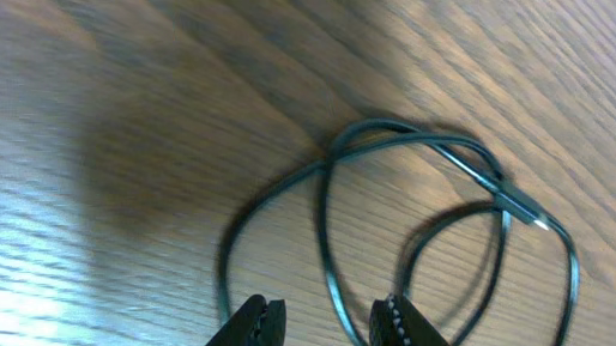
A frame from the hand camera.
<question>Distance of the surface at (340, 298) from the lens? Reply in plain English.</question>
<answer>It's about 14.6 centimeters away.</answer>
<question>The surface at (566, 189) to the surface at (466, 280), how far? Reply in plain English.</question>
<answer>Around 7.6 centimeters.</answer>
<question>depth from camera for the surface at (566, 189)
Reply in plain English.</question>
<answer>19.3 centimeters from the camera.</answer>
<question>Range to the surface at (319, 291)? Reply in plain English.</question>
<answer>14.4 centimeters, roughly.</answer>
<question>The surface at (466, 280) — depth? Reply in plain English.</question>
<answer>The camera is 17.3 centimeters from the surface at (466, 280).</answer>
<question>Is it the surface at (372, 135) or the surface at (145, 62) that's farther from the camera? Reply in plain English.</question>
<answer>I think the surface at (372, 135).</answer>
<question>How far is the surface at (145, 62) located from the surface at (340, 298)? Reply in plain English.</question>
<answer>approx 10.3 centimeters</answer>
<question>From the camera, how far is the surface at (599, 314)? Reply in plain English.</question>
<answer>21.8 centimeters, roughly.</answer>
